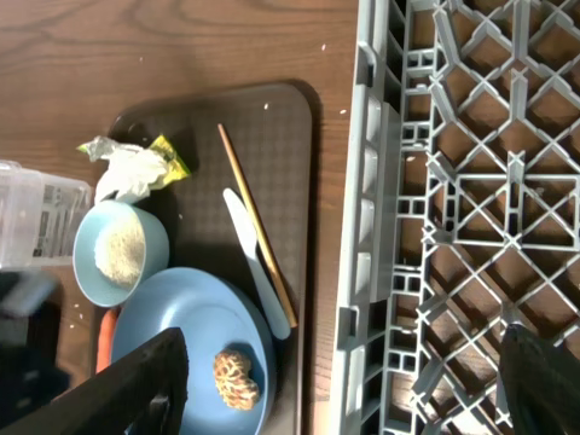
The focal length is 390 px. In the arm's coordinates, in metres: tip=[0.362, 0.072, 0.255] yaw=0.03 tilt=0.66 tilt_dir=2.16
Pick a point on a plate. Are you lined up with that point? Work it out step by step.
Plate: pixel (185, 300)
Going straight down, the gripper lands at: (464, 290)
Offset right in the image ≈ -0.293 m
Offset up in the image ≈ -0.018 m
Image right, in the arm's axes = (cos(yaw), sin(yaw)) = (cos(0.03), sin(0.03)) = (1.000, 0.030)
Image up, in the arm's axes = (-sin(yaw), cos(yaw)) = (-0.030, 1.000)
Move = offset right × image right + offset up × image up = -0.293 × (1.000, 0.030) + (-0.018) × (-0.030, 1.000) = (-0.292, -0.027) m
New position = tip + move = (0.362, 0.072) + (-0.292, -0.027) = (0.070, 0.045) m
Distance to move = √((-0.292)² + (-0.027)²) = 0.293 m
Lined up (within 0.02 m)? 0.293 ≥ 0.02, so no
